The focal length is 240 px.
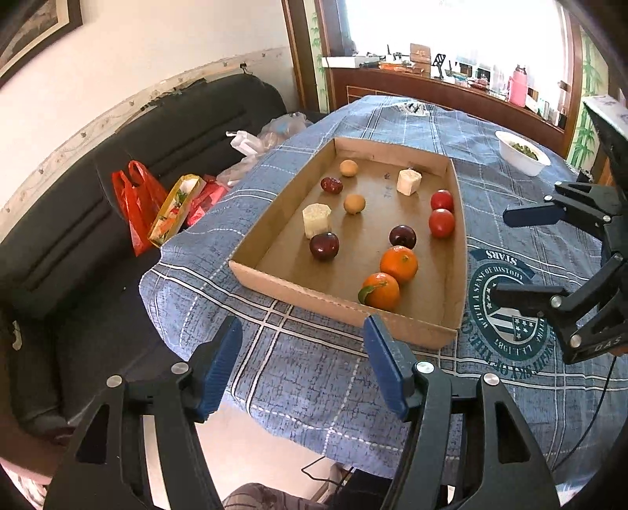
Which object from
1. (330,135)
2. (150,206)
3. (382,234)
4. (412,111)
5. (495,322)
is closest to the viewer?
(495,322)

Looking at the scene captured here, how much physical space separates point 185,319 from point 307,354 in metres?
0.12

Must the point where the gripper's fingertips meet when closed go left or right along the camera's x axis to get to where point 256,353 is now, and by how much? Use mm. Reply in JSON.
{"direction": "left", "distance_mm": 38}

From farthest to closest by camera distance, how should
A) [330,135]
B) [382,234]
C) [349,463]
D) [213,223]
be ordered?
[330,135] → [213,223] → [382,234] → [349,463]

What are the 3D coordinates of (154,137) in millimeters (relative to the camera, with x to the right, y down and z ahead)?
(-650, -531, 828)

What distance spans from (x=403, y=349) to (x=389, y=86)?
1168 millimetres

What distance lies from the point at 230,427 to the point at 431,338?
0.75m

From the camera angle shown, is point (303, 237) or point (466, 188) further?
point (466, 188)

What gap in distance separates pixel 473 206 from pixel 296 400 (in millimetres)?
336

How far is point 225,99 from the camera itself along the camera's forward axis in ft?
3.21

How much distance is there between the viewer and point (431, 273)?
0.22 m

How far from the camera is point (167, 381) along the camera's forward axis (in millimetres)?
64

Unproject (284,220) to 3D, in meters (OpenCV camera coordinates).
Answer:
(-0.021, -0.044, 0.287)

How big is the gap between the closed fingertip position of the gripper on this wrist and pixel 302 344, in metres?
0.07

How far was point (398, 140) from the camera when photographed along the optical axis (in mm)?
435

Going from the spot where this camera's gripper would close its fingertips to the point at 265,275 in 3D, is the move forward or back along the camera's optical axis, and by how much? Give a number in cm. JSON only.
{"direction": "forward", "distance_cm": 6.4}

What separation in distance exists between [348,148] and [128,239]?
94.5 centimetres

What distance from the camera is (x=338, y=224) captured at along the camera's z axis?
0.28 m

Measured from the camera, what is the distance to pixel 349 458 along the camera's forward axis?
0.14 m

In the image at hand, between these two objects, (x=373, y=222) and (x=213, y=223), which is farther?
(x=213, y=223)

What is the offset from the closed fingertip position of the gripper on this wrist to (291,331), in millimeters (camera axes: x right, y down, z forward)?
(-9, 28, 69)

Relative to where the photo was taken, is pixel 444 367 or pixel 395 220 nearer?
pixel 444 367

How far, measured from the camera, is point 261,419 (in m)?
0.16

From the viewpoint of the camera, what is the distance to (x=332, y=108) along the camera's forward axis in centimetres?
121.8

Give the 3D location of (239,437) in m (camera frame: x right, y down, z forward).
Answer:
(-0.200, 0.576, 0.599)

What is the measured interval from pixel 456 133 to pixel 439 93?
18.13 inches

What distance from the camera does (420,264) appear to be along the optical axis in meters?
0.23
